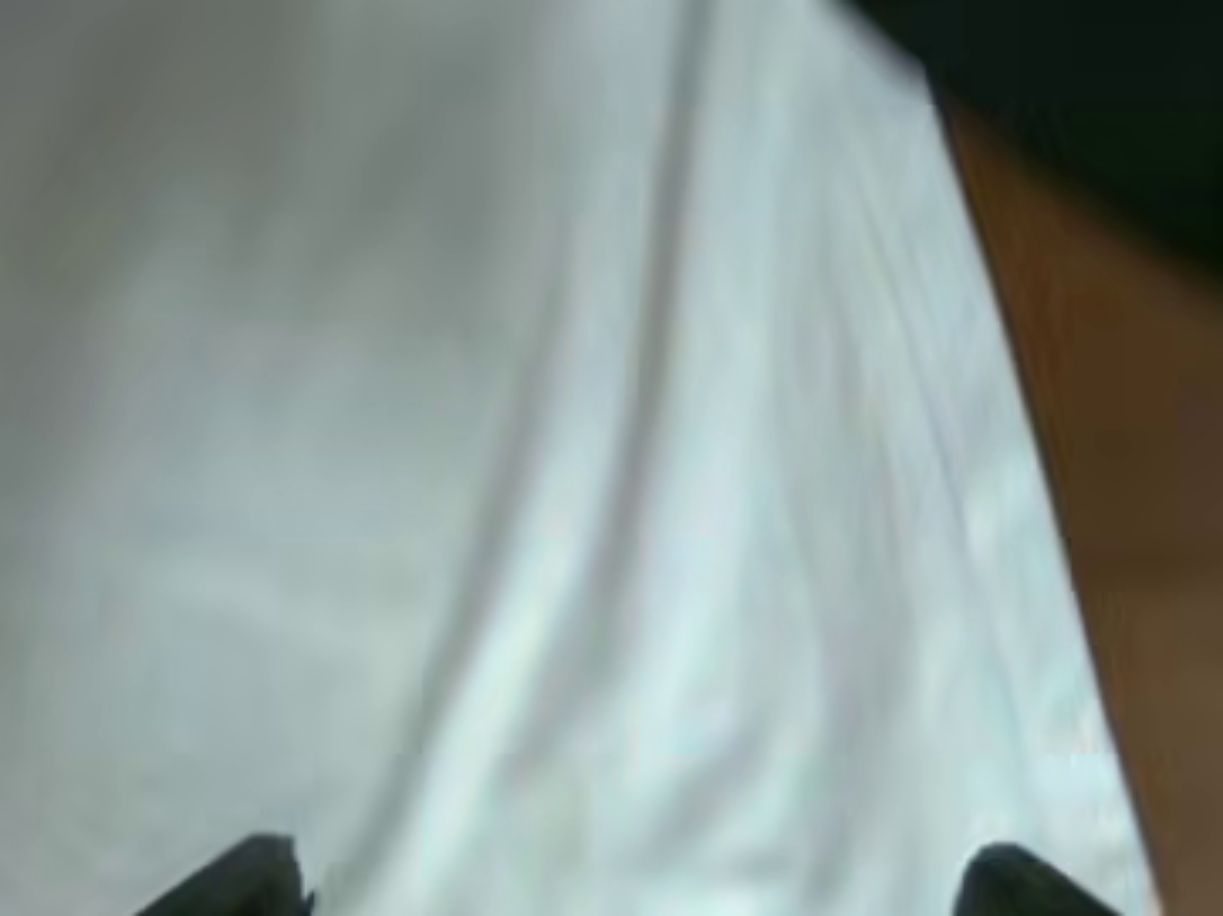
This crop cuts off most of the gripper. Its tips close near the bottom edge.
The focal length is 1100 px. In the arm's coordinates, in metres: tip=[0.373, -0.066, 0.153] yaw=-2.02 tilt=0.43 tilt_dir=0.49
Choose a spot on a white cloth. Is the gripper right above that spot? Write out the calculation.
White cloth: at (288, 407)
Where the gripper would land: (888, 522)
Error right in the image ≈ -0.164 m
Error up in the image ≈ 0.020 m
Image right, in the arm's axes = (cos(yaw), sin(yaw)) = (cos(-2.02), sin(-2.02)) = (-0.434, -0.901)
Image up, in the arm's axes = (-sin(yaw), cos(yaw)) = (0.901, -0.434)
Move = error right · image right + error up · image up = -0.164 · (-0.434, -0.901) + 0.020 · (0.901, -0.434) = (0.089, 0.139) m
Goal = tip + move = (0.373, -0.066) + (0.089, 0.139) = (0.462, 0.073) m
Distance to move = √(0.089² + 0.139²) = 0.165 m
Lined up (within 0.02 m)? 0.165 ≥ 0.02, so no
